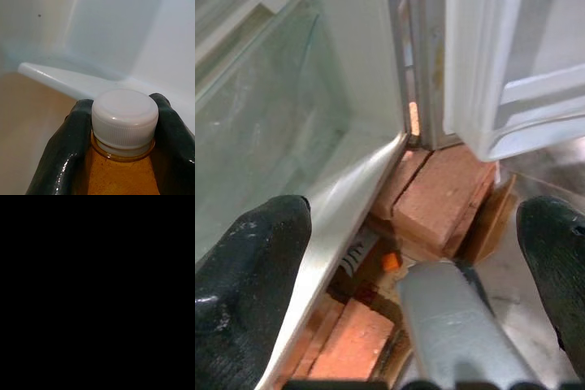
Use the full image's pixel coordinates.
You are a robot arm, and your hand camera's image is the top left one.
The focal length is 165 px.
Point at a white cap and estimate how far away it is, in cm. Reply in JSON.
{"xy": [124, 118], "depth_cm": 6.4}
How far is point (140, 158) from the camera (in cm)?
6.9
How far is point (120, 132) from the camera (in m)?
0.063
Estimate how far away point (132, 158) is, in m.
0.069
